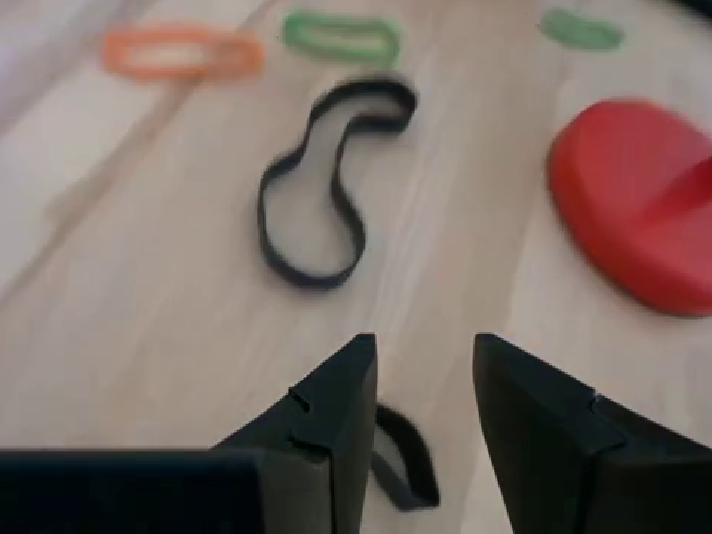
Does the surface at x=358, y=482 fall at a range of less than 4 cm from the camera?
no

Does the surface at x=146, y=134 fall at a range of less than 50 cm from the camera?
yes

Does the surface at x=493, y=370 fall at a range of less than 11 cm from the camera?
yes

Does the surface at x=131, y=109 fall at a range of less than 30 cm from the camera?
yes

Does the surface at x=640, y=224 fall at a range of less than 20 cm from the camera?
no

